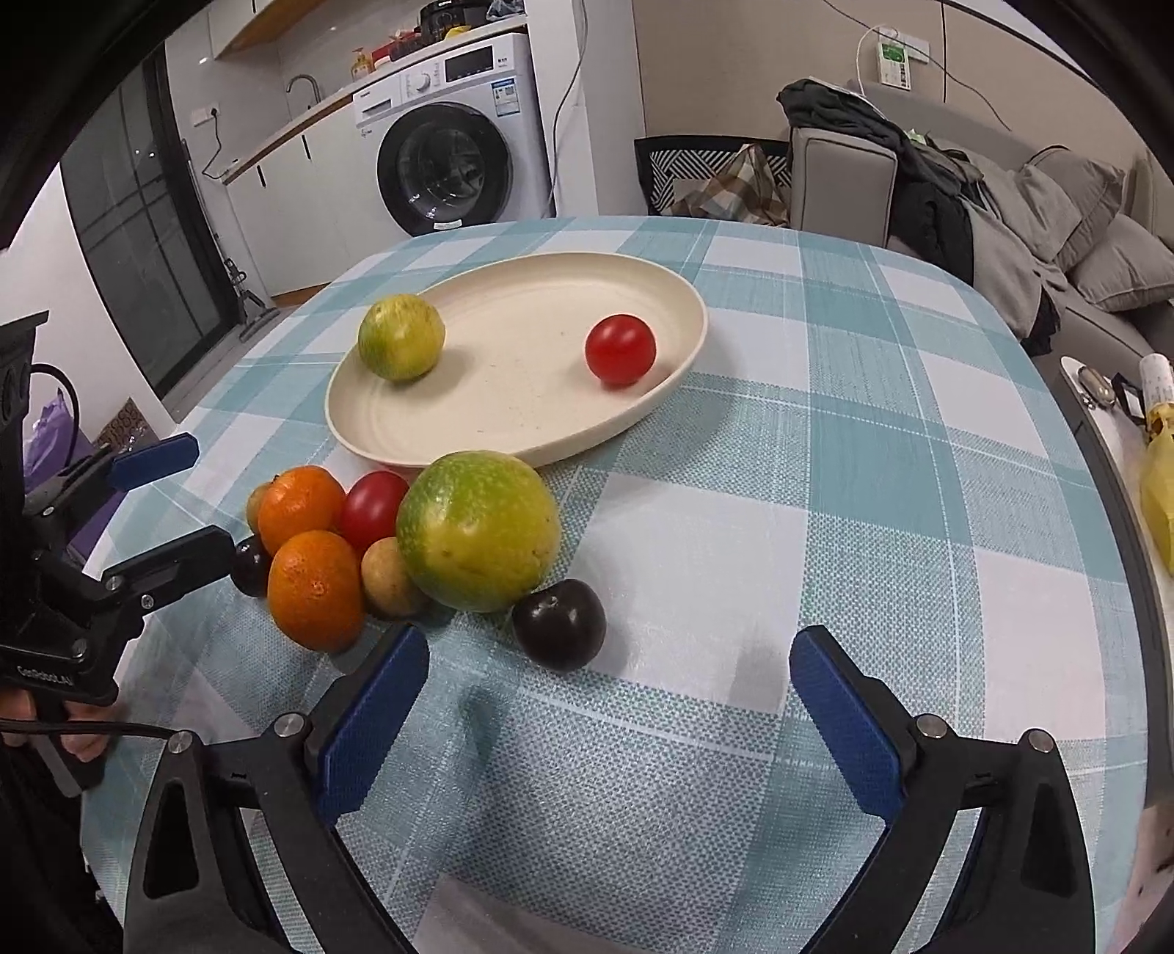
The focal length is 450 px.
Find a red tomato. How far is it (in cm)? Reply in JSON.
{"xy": [621, 346], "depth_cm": 17.9}
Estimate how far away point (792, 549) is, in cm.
14.5
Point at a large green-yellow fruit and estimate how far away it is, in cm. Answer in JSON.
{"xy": [478, 531], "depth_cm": 10.6}
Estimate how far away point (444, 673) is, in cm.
12.9
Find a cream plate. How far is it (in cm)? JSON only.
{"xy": [511, 385], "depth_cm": 21.2}
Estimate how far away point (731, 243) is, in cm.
32.6
